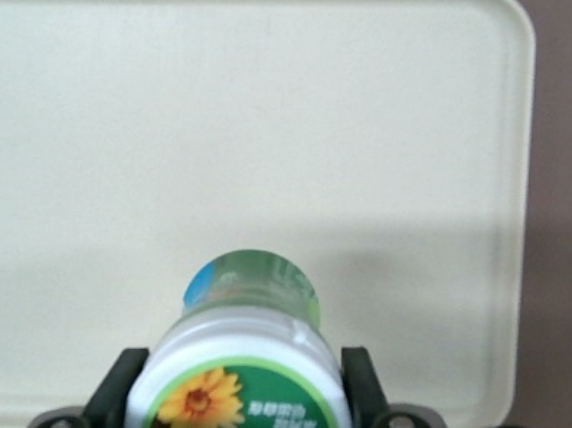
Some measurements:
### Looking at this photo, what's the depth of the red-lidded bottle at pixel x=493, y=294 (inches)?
Not in frame

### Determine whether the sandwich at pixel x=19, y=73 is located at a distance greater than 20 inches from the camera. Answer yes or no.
Not in view

### Point x=454, y=114 — depth (inches)?
12.6 inches

